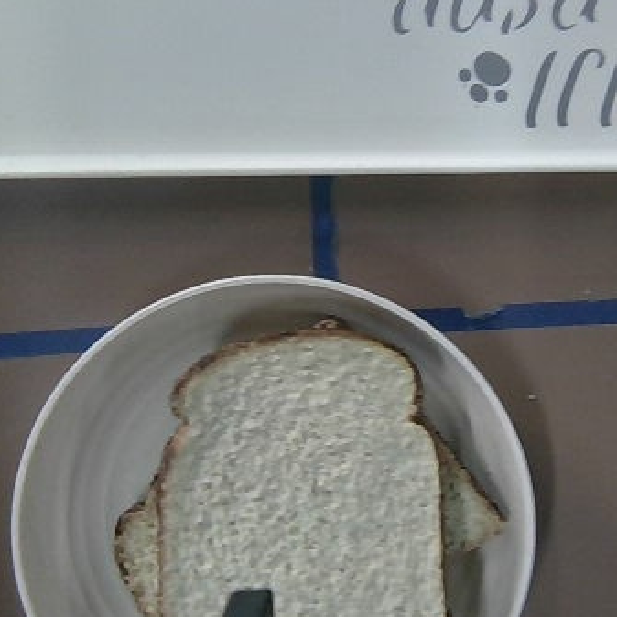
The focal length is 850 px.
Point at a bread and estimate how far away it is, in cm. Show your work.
Location: (297, 489)
Edge pixels: (149, 496), (442, 532)
Apparent size = sqrt((442 - 149)^2 + (532 - 496)^2) = 295 px
True size: about 10.7 cm
Distance = focal length * true size / apparent size = 850 * 10.7 / 295 = 30.8 cm
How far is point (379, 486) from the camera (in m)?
0.31
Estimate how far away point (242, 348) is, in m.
0.31
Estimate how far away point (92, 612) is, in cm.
33.7
